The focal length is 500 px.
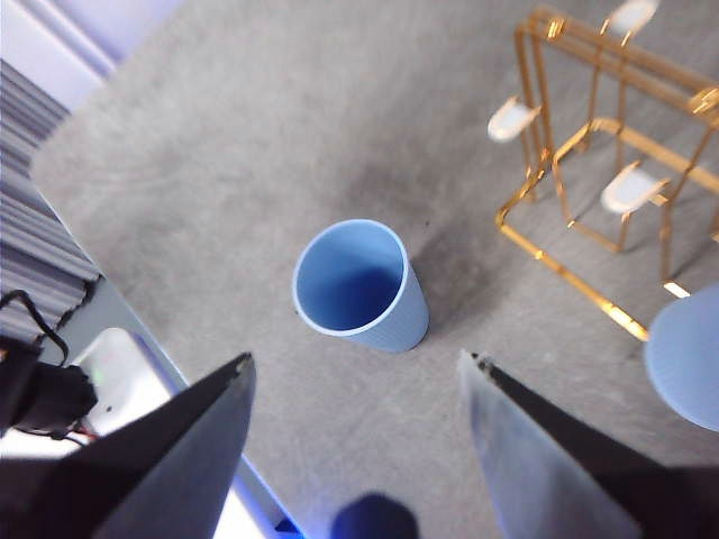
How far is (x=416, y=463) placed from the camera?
1.240ft

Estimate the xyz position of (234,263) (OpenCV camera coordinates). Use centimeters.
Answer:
(-13.6, -0.5, 51.4)

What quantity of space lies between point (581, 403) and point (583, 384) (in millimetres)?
13

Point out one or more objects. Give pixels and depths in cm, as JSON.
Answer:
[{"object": "rack", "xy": [634, 190], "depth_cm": 25.6}, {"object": "upright cup", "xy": [357, 286], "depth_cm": 41.6}]

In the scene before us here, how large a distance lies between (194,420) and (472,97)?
465 millimetres

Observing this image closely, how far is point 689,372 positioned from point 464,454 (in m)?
0.165

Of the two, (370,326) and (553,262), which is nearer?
(370,326)

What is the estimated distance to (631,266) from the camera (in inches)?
14.92

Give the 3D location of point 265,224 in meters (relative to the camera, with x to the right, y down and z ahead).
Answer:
(-0.106, -0.045, 0.520)

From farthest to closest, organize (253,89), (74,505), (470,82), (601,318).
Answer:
(253,89)
(470,82)
(601,318)
(74,505)

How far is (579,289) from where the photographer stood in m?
0.385

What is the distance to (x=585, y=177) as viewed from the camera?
0.419m

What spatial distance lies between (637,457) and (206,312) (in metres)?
0.464

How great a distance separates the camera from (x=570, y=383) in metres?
0.362

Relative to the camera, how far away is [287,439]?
1.379 ft

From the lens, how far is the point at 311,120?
1.820 ft

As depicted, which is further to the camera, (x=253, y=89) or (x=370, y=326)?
(x=253, y=89)

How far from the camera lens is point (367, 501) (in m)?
0.379
